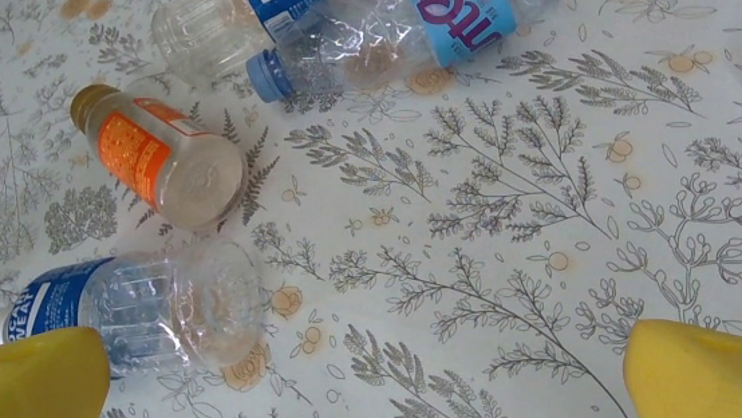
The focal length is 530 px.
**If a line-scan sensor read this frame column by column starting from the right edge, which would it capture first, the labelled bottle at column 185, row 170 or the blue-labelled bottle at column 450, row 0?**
The blue-labelled bottle

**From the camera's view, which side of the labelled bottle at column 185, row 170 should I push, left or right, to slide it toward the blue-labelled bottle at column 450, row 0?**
Left

